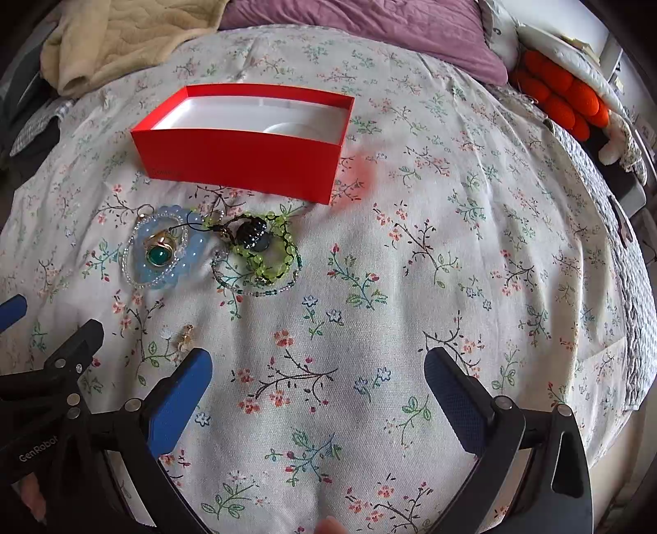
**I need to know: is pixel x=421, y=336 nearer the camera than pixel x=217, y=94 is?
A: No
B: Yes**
B

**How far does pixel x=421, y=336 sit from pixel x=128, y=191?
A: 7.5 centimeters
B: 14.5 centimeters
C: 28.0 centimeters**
C

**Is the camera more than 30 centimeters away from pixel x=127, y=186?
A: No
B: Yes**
A

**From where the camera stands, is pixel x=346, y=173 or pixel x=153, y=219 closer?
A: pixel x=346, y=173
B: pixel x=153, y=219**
B

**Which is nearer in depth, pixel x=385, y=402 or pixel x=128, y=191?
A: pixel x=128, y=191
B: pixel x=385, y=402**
B

